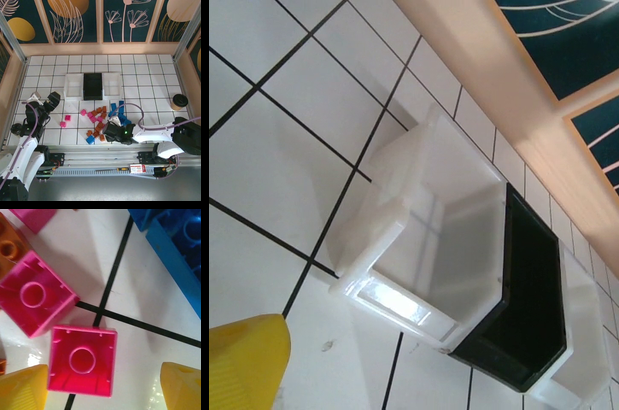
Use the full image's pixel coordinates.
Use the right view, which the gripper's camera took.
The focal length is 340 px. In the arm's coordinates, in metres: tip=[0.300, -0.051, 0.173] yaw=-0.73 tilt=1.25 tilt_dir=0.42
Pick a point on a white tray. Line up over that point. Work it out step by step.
White tray: pixel (435, 231)
Going straight down, the gripper lands at: (216, 377)
Gap right in the picture: about 0.160 m
Gap up in the picture: about 0.157 m
Picture right, in the arm's axes = (cos(yaw), sin(yaw)) = (cos(-0.73), sin(-0.73)) = (0.745, -0.667)
Picture up, in the arm's axes = (-sin(yaw), cos(yaw)) = (0.667, 0.745)
Move = gap right * picture right + gap up * picture up = 0.160 * (0.745, -0.667) + 0.157 * (0.667, 0.745) = (0.224, 0.010) m
Target = tip + move = (0.300, -0.051) + (0.224, 0.010) = (0.524, -0.041) m
Length of the move = sqrt(0.224^2 + 0.010^2) = 0.224 m
Already lined up (within 0.02 m)? 0.224 >= 0.02, so no
